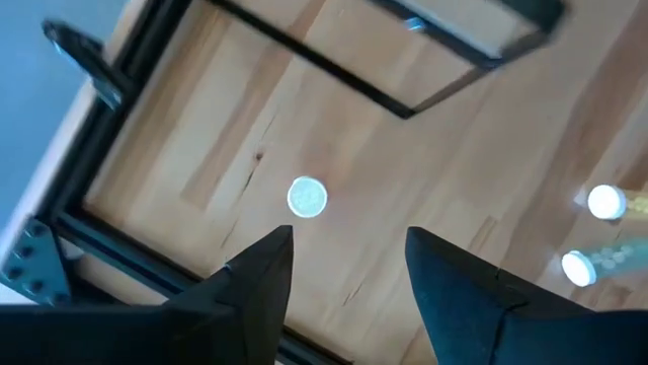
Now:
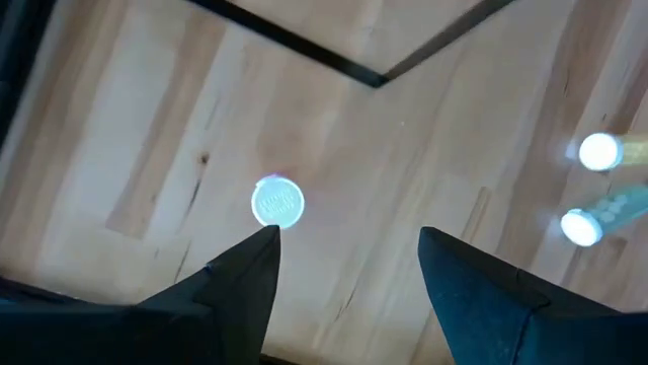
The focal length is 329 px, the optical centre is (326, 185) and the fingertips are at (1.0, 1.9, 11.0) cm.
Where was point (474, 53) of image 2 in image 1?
[495, 99]
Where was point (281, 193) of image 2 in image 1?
[310, 190]
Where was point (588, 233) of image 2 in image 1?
[584, 275]
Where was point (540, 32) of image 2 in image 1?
[561, 88]
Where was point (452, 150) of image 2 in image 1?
[464, 179]
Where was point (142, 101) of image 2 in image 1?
[221, 106]
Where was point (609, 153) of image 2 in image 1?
[612, 205]
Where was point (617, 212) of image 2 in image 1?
[619, 261]
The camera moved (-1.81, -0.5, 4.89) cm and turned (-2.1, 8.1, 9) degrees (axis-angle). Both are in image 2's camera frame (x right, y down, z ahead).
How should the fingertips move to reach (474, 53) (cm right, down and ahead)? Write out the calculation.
Same point in image 1: (495, 99)
Lens distortion: small
With the camera's turn undone = (495, 99) rotated by (2.1, -8.1, -9) degrees = (426, 70)
Shift in x = 426 - 474 = -48 px
Pixels from centre = 426 - 326 = 100 px
Depth = (focal length × move right - pixels from centre × move ahead) / shift = (329 × (-1.81) - 100 × 4.89) / (-48) = (-595.49 - 489) / (-48) = -1084.49 / (-48) = 22.6 cm
Right of the camera = (x - centre x) × depth / focal length = (474 - 326) × 22.6 / 329 = 10.2 cm
Down from the camera = (y - centre y) × depth / focal length = (53 - 185) × 22.6 / 329 = -9.1 cm
Offset = (right, down, depth) - fingertips = (10.2, -9.1, 22.6) - (1.0, 1.9, 11.0) = (9.2, -11.0, 11.6) cm
Between the fingers? no
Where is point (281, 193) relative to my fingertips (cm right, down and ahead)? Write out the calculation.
Same point in image 1: (310, 190)
Lens distortion: small
With the camera's turn undone = (310, 190) rotated by (2.1, -8.1, -9) degrees = (263, 184)
Shift in x = 263 - 281 = -18 px
Pixels from centre = 263 - 326 = -63 px
Depth = (focal length × move right - pixels from centre × move ahead) / shift = (329 × (-1.81) - (-63) × 4.89) / (-18) = (-595.49 - (-308.07)) / (-18) = -287.42 / (-18) = 16.0 cm
Right of the camera = (x - centre x) × depth / focal length = (281 - 326) × 16.0 / 329 = -2.2 cm
Down from the camera = (y - centre y) × depth / focal length = (193 - 185) × 16.0 / 329 = 0.4 cm
Offset = (right, down, depth) - fingertips = (-2.2, 0.4, 16.0) - (1.0, 1.9, 11.0) = (-3.2, -1.5, 5.0) cm
Between the fingers? no
